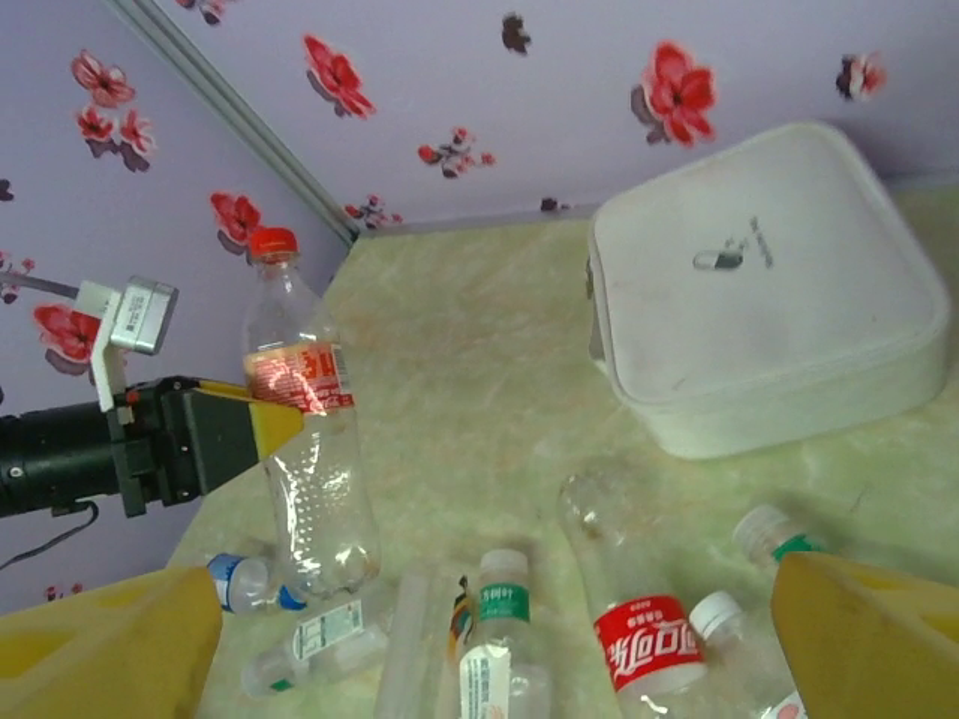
As seen from the camera, a string stretched from the red cap at (267, 240) to the gripper would run in which direction, right or left? right
Which side of the image is free of the red-capped bottle at (327, 538), left or right? right
With pixel x growing to the right, is the red-capped bottle at (327, 538)'s x-coordinate larger or smaller than the gripper's in the camera image? smaller
If the red cap at (267, 240) were pushed sideways toward the image's middle, would it go right or left? right
